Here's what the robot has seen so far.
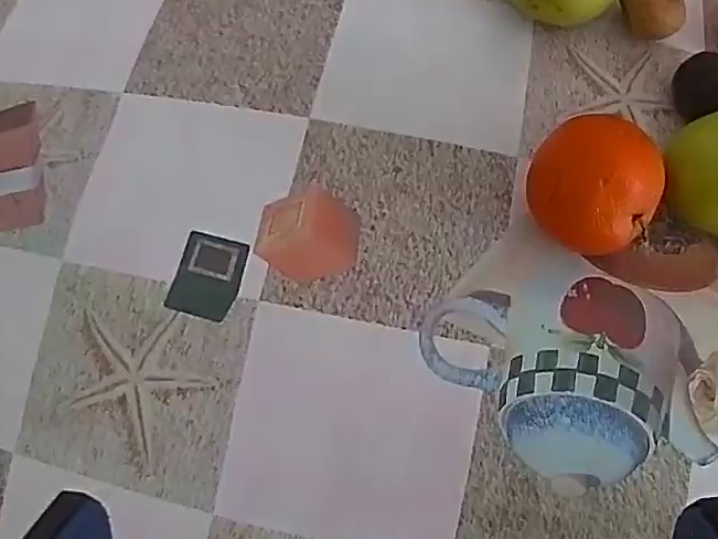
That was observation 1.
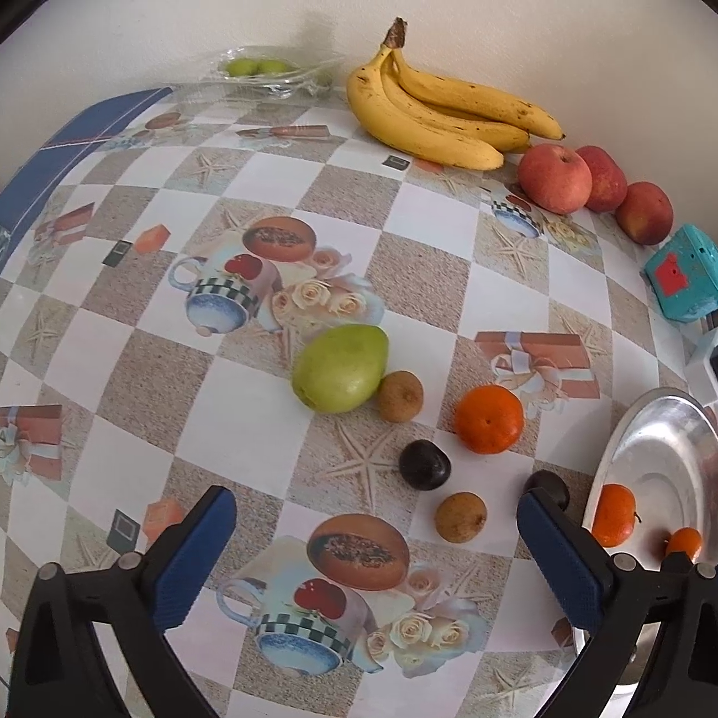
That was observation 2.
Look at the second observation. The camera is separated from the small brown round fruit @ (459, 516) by 15.1 cm.
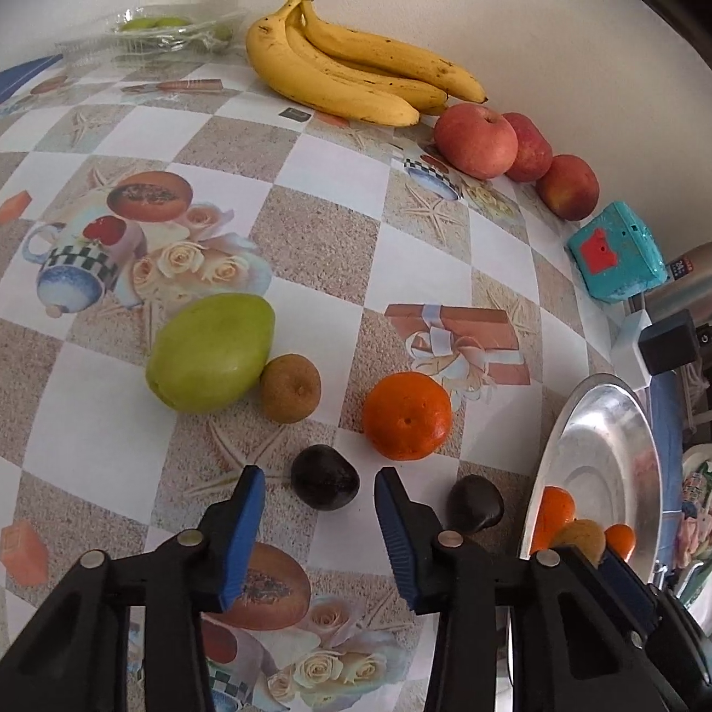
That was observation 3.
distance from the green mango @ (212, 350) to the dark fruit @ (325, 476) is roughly 5.9 cm
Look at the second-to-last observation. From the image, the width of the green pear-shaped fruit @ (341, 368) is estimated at 4.5 cm.
